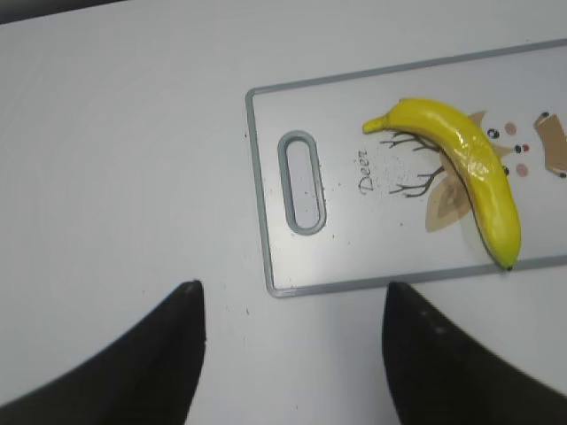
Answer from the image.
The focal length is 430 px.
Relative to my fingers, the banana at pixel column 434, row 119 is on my right.
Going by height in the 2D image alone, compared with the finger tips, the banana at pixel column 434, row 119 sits higher.
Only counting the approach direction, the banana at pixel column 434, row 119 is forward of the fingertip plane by 30.3 centimeters.
